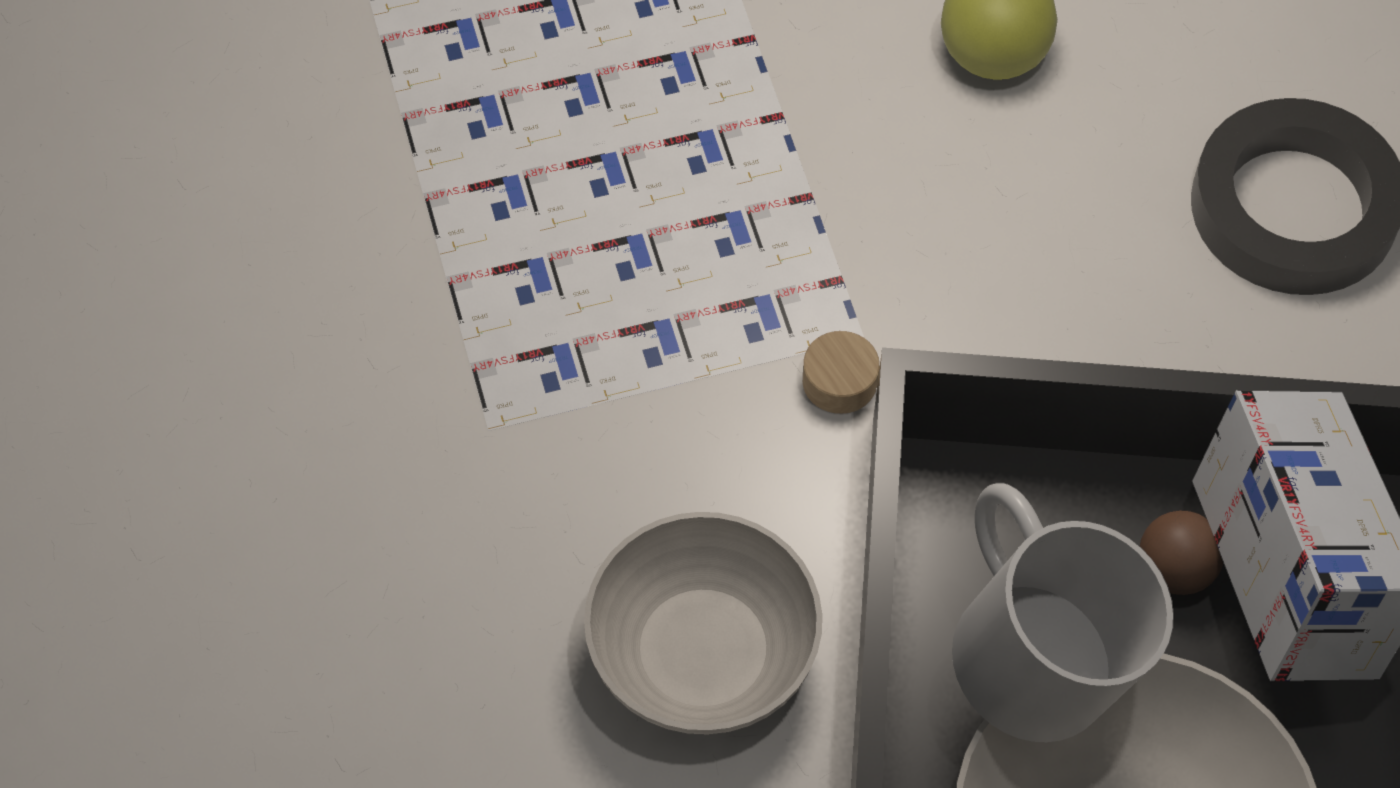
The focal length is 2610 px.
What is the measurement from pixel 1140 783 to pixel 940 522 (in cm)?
17.2

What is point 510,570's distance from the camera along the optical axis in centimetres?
135.2

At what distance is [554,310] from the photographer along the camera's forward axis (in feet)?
4.684

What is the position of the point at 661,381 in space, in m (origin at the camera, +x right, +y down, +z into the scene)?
(-0.021, -0.007, 1.406)

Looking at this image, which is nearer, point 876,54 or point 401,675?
point 401,675

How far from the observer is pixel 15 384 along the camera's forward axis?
140.5 cm

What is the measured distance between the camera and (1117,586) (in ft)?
4.089

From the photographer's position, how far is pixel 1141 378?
4.337 feet

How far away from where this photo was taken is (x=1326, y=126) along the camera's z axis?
1459 millimetres

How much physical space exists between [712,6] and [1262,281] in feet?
1.169

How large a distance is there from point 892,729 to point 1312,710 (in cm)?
21.1

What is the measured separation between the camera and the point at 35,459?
1.383 m

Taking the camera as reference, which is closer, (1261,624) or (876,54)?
(1261,624)

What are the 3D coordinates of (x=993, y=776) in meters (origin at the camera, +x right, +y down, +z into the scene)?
(0.142, 0.186, 1.268)

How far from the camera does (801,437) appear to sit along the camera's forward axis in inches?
54.73

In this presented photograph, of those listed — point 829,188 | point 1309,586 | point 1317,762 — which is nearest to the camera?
point 1309,586

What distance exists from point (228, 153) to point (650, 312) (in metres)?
0.261
